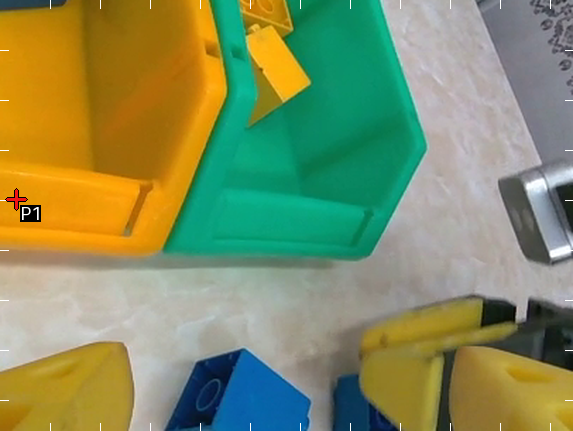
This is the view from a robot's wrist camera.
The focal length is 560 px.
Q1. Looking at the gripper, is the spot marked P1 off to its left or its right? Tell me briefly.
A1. left

